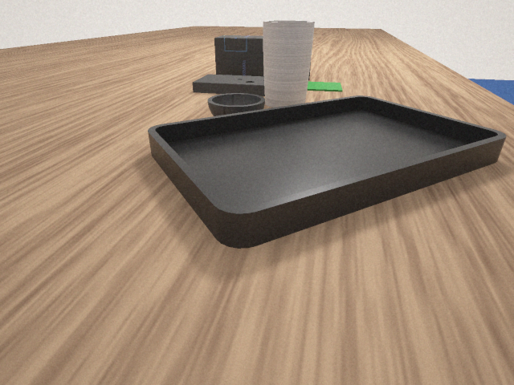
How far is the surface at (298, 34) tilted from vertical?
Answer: 1 deg
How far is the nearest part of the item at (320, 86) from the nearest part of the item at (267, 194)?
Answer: 10 cm
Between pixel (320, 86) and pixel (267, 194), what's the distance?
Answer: 30 cm
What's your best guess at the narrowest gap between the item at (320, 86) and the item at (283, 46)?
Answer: 5 cm
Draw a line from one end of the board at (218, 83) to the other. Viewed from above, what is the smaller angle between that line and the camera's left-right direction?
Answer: 12 deg
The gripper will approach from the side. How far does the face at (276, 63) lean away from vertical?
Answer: 3 deg
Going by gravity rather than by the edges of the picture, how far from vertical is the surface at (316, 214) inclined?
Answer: 0 deg
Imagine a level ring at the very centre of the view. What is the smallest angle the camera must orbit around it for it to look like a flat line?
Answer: 29 deg
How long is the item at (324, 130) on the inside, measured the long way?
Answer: 20 cm
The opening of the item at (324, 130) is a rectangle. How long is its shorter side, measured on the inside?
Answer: 13 cm
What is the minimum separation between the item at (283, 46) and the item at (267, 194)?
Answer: 4 cm
